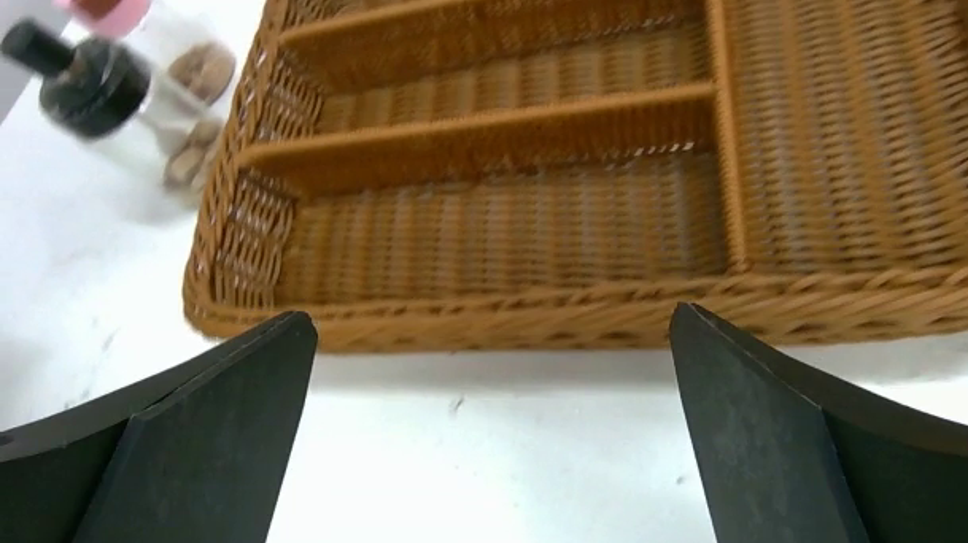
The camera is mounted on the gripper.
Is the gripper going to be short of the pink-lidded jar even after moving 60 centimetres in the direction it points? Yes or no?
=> no
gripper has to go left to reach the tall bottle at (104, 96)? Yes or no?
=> yes
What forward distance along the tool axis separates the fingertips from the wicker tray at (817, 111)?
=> ~15.3 centimetres
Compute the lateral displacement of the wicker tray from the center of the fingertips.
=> right by 15.1 centimetres
